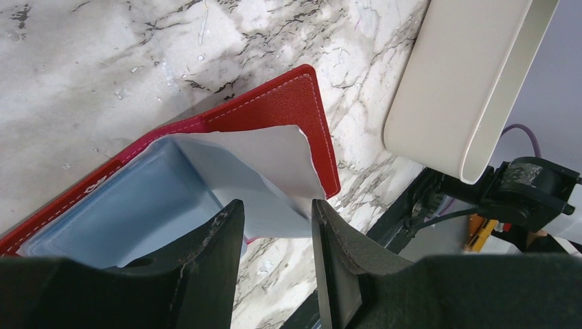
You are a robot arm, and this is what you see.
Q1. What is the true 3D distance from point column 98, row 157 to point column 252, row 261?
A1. 132 millimetres

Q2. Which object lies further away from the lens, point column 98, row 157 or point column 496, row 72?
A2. Point column 496, row 72

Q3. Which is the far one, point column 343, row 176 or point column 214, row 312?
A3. Point column 343, row 176

